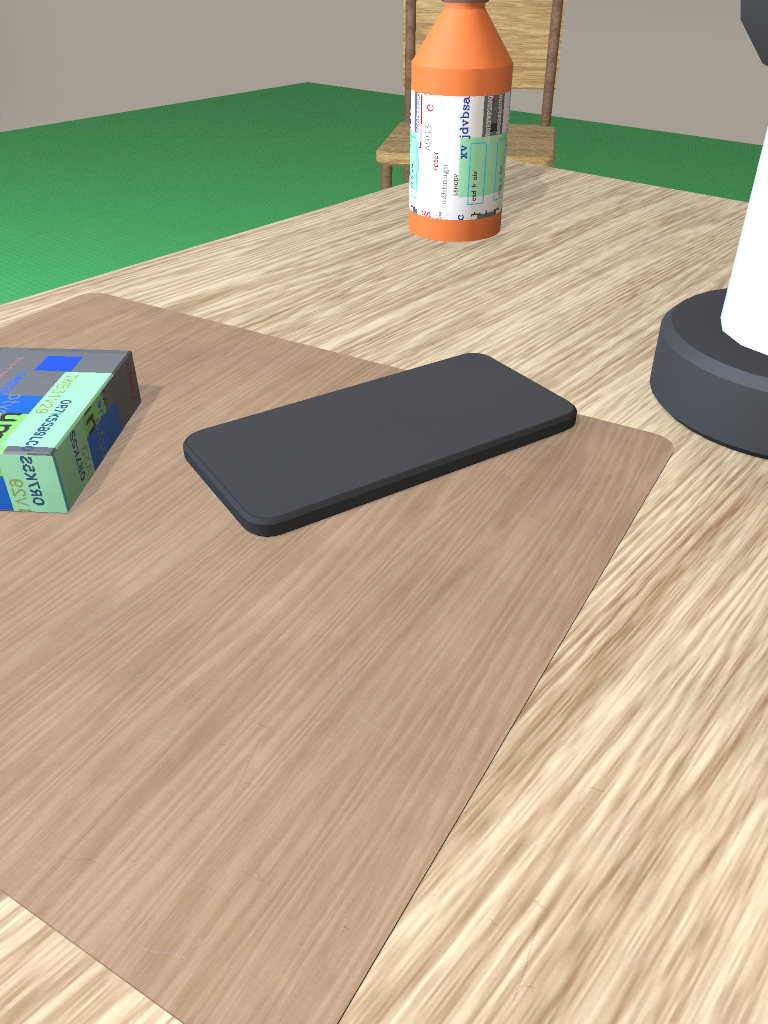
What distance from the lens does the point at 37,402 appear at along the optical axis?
32.4 cm

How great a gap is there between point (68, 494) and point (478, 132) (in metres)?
0.380

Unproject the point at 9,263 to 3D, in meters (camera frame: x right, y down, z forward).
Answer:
(-1.248, -0.828, 2.733)

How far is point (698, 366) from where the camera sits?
1.119 ft

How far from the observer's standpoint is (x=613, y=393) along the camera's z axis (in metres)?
0.389

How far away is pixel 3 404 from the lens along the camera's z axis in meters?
0.323

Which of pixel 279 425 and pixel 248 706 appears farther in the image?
pixel 279 425

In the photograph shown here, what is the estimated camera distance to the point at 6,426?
0.308m

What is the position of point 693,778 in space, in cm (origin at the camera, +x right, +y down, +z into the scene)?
(8.0, 6.9, 21.3)

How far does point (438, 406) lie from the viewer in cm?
35.9

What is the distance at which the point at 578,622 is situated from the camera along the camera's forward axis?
10.26 inches

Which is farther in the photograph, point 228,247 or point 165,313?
point 228,247

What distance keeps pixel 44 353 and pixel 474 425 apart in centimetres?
19.1

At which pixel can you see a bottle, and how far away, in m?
(459, 126), 0.534 m

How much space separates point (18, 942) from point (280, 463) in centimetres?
18.6

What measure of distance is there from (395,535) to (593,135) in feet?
15.445

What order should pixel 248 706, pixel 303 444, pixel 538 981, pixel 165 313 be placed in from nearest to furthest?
1. pixel 538 981
2. pixel 248 706
3. pixel 303 444
4. pixel 165 313

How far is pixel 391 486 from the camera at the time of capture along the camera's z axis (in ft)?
1.029
